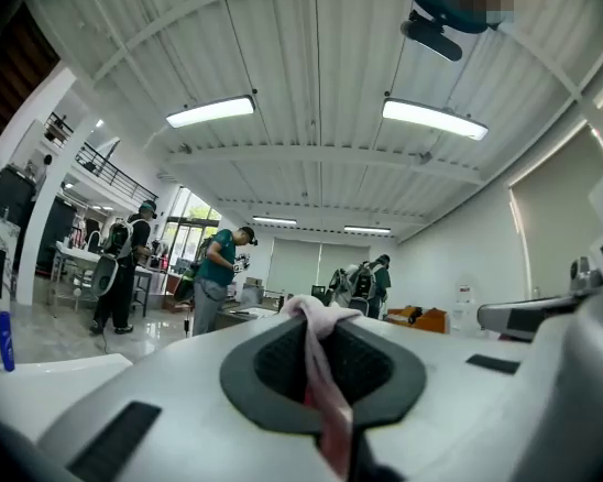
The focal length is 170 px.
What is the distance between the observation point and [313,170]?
2718mm

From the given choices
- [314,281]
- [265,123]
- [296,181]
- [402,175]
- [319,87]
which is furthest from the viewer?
[314,281]

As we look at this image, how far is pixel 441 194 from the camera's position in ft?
8.49

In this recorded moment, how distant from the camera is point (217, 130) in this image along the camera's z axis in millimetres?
2031

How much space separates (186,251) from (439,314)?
340.38 inches

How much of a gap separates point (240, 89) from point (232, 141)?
3.058 feet

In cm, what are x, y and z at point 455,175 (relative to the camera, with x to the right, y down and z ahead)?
(229.1, -95.2, 177.9)

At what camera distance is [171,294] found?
10.173 feet

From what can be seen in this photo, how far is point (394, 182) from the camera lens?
2607 millimetres

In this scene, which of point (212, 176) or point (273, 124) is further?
point (212, 176)

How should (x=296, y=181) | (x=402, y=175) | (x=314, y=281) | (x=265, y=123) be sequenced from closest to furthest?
1. (x=265, y=123)
2. (x=402, y=175)
3. (x=296, y=181)
4. (x=314, y=281)

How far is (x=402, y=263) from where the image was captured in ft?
16.24

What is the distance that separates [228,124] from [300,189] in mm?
1888

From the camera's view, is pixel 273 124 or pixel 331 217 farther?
pixel 331 217

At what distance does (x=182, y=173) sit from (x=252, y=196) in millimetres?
1719

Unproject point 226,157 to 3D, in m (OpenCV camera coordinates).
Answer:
(-1.216, -1.292, 2.346)

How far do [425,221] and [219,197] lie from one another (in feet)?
18.24

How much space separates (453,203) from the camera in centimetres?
251.4

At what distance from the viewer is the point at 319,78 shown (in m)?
1.20

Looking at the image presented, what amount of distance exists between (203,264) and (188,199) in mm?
6963

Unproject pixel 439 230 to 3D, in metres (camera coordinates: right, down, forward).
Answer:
(3.340, -0.201, 3.261)

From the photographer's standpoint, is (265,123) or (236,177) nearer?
(265,123)

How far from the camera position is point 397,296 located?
4786 millimetres
